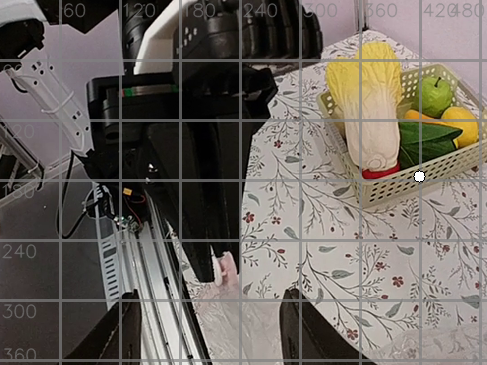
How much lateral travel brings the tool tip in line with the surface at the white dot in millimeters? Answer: 317mm to the right.
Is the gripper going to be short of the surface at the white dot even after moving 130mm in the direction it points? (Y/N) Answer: Y.
